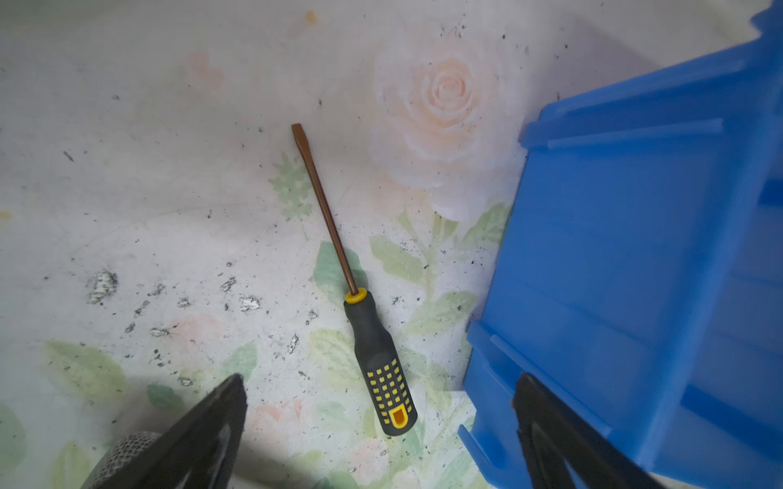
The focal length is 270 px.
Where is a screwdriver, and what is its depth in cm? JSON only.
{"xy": [373, 349], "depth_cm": 16.4}
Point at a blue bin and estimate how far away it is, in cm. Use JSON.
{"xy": [634, 302], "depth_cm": 11.8}
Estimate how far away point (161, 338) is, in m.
0.152
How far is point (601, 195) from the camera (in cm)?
13.7
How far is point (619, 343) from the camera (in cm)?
12.1
